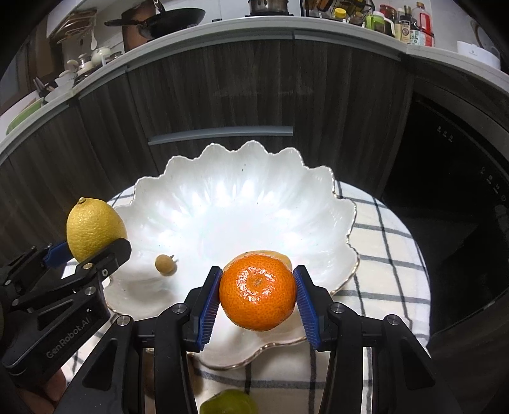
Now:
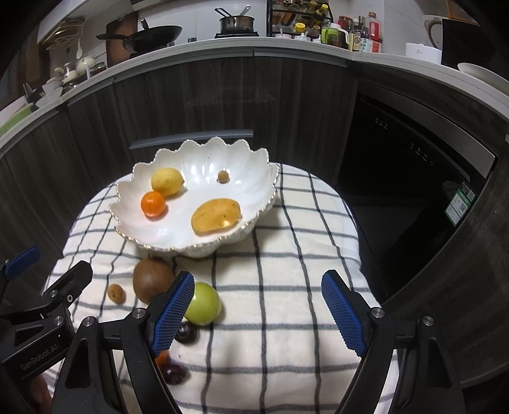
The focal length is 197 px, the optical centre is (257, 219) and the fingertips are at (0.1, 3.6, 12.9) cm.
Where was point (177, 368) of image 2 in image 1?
out of view
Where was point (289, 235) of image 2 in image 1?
[355, 304]
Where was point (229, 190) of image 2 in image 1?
[271, 225]
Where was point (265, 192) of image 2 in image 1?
[329, 238]
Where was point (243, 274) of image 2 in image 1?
[291, 366]
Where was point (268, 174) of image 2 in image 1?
[334, 210]
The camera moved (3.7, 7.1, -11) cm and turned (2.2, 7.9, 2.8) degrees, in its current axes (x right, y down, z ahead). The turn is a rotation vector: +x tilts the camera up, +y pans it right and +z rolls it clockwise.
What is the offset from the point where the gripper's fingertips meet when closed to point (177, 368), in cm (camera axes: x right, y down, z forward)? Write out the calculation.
Match in image 1: out of view, so can't triangulate
Depth ~ 14.5 cm
Right of the camera ~ -8.1 cm
Down from the camera ~ 15.2 cm
From the fingertips = (right, down, depth) - fingertips = (-8.1, 15.2, 14.5) - (0.1, 3.6, 12.9) = (-8.2, 11.6, 1.6) cm
Between the fingers? no
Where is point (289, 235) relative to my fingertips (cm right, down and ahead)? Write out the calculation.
Match in image 1: (355, 304)
Lens distortion: too large to triangulate
Depth ~ 30.0 cm
Right of the camera = (x - centre x) * depth / focal length = (289 - 257) * 30.0 / 197 = 4.9 cm
Down from the camera = (y - centre y) * depth / focal length = (235 - 219) * 30.0 / 197 = 2.4 cm
From the fingertips = (right, down, depth) - fingertips = (4.9, 2.4, 30.0) - (0.1, 3.6, 12.9) = (4.8, -1.2, 17.1) cm
Between the fingers? no
